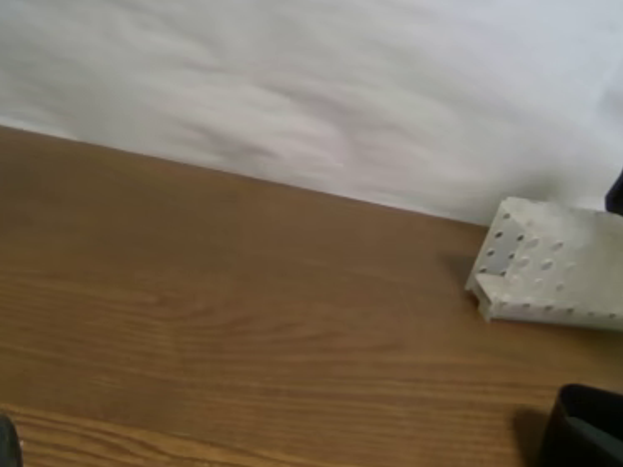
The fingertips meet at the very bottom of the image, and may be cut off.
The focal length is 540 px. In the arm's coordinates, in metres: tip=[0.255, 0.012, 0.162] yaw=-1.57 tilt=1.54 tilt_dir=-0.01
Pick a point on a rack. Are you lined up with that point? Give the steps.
Rack: at (582, 267)
Going straight down, the gripper lands: below the picture
Gap right in the picture ~ 0.260 m
Gap up in the picture ~ 0.337 m
Picture right, in the arm's axes = (cos(yaw), sin(yaw)) = (cos(-1.57), sin(-1.57)) = (0.001, -1.000)
Picture up, in the arm's axes = (-sin(yaw), cos(yaw)) = (1.000, 0.001)
Move = gap right * picture right + gap up * picture up = 0.260 * (0.001, -1.000) + 0.337 * (1.000, 0.001) = (0.337, -0.260) m
Target = tip + move = (0.255, 0.012) + (0.337, -0.260) = (0.592, -0.248) m
Length of the move = sqrt(0.337**2 + (-0.260)**2) = 0.426 m
Lined up (within 0.02 m)? 0.426 >= 0.02, so no
